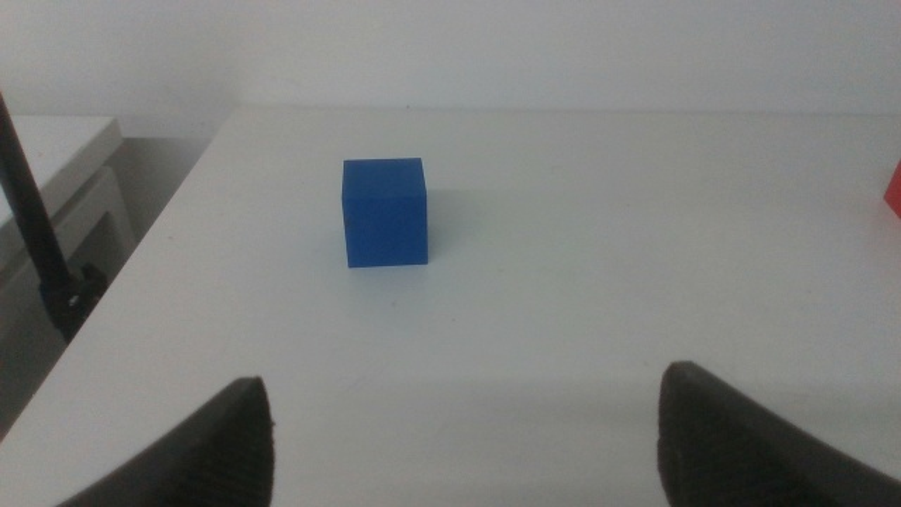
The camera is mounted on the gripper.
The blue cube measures two inches across.
